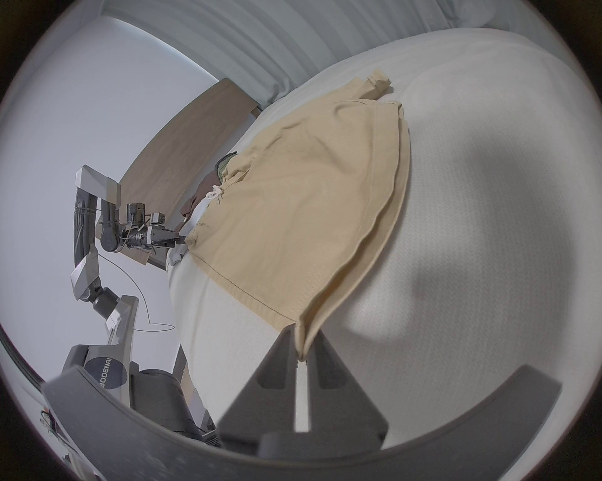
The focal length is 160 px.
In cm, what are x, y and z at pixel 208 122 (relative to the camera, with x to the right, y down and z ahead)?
(-66.0, -85.3, 90.8)

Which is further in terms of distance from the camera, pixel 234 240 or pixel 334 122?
pixel 234 240

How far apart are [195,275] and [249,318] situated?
0.225 meters

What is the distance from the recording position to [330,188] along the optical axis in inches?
5.09

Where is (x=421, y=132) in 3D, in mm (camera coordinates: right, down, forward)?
(103, -93, 102)

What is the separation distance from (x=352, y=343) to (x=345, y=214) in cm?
8.2

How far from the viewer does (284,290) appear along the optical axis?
4.65 inches

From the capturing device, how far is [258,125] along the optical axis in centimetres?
78.5

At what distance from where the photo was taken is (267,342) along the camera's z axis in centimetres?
11.4

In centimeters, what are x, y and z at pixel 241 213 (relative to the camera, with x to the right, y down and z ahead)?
(-8.6, -4.1, 22.5)

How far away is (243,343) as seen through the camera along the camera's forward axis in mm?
130

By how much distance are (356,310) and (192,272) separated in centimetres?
35.4

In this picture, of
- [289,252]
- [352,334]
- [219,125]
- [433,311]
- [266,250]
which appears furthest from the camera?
[219,125]

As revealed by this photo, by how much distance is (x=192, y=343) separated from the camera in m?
0.191

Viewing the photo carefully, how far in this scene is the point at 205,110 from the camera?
0.872m

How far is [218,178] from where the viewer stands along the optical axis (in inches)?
20.46

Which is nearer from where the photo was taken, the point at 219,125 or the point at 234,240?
the point at 234,240

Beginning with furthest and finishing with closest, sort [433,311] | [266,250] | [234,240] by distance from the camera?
[234,240] → [266,250] → [433,311]

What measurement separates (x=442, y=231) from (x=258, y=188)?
7.97 inches

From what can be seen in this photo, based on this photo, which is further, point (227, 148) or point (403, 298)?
point (227, 148)

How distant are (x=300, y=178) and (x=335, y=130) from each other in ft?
0.193

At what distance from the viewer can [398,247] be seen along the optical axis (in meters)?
0.086

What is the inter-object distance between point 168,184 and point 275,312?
112.1cm
